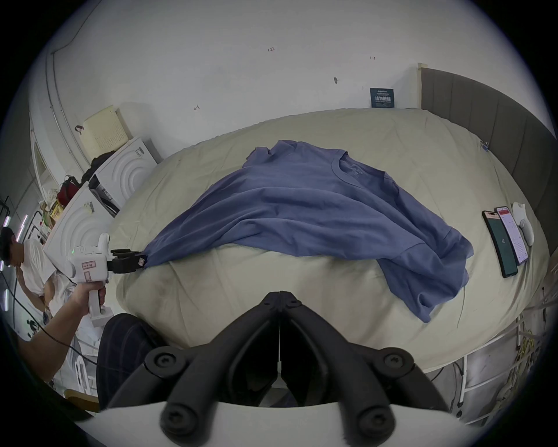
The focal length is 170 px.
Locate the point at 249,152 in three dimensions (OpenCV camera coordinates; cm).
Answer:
(-11.2, -27.4, 58.9)

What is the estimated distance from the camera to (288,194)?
314mm

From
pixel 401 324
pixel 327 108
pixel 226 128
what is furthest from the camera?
pixel 226 128

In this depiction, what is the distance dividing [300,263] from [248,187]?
22.7 centimetres

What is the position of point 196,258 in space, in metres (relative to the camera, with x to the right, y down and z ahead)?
(-0.171, 0.072, 0.311)

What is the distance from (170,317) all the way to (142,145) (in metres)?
1.522

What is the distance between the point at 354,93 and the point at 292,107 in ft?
1.401

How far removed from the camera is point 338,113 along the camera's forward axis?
28.30 inches

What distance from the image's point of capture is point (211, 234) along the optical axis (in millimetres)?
326

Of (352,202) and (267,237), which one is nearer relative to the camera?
(352,202)

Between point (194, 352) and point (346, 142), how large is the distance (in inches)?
22.29

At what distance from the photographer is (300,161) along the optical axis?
420 mm

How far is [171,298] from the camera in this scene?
26.4 centimetres

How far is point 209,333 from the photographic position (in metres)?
0.207

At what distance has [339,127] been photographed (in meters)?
0.557

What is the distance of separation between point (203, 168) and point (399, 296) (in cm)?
73.0

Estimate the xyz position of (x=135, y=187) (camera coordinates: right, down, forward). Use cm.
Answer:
(-114.8, -28.9, 97.5)

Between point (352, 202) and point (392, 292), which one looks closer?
point (392, 292)

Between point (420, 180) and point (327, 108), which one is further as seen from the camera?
point (327, 108)

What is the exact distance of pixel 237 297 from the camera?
0.780 feet

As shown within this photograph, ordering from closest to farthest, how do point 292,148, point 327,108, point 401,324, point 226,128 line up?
point 401,324, point 292,148, point 327,108, point 226,128

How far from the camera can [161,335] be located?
0.705 ft

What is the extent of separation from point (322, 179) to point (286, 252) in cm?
18.4
